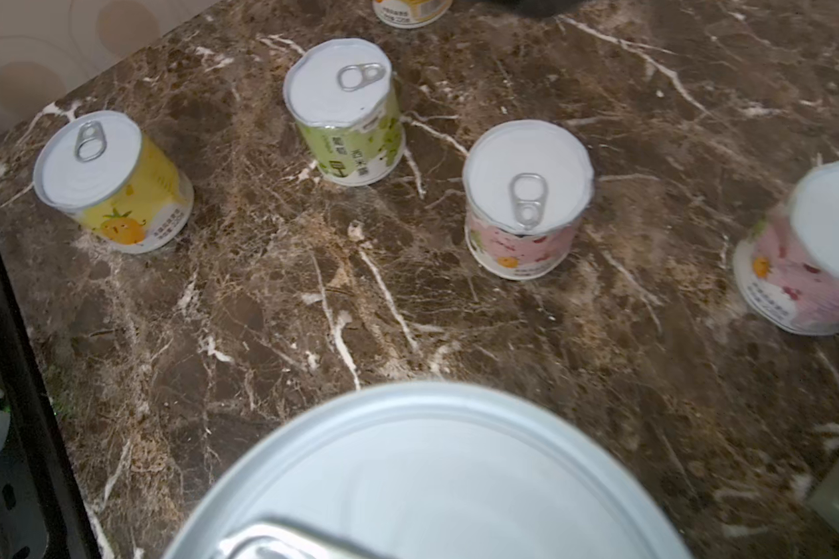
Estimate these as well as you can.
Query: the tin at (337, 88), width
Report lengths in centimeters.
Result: 6.9 cm
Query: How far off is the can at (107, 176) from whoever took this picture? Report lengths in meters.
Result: 0.296 m
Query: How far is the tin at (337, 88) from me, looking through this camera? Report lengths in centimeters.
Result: 30.2 cm
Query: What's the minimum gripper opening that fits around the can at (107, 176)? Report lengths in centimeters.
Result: 7.0 cm
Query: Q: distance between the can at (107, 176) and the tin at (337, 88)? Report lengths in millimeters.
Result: 162 mm
